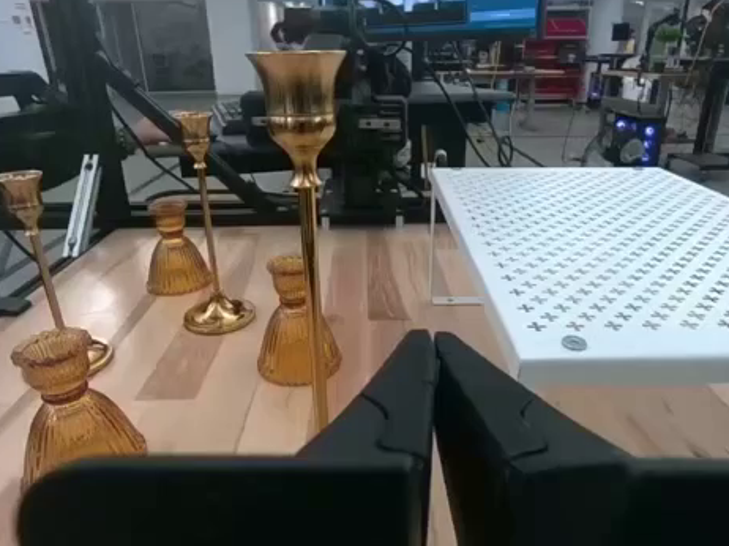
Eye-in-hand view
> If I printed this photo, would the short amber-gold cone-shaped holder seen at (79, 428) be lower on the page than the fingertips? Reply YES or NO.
YES.
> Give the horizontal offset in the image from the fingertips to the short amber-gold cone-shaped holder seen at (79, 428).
For the fingers to line up with the short amber-gold cone-shaped holder seen at (79, 428), the hand should shift 186 millimeters left.
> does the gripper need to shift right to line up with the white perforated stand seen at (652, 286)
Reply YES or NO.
YES
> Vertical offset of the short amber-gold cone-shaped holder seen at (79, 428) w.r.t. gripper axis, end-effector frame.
Viewed through the wrist-mounted camera, the short amber-gold cone-shaped holder seen at (79, 428) is displaced vertically from the gripper's boresight by 135 millimeters down.
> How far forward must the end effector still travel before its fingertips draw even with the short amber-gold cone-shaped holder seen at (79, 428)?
In the gripper's forward direction, the gap from the tips to the short amber-gold cone-shaped holder seen at (79, 428) measures 145 millimeters.
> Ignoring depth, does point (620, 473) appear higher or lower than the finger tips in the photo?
Point (620, 473) is lower in the photo.
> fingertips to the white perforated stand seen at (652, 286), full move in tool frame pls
In the end effector's frame, the offset from the fingertips to the white perforated stand seen at (652, 286) is 118 millimeters right, 40 millimeters down and 131 millimeters forward.
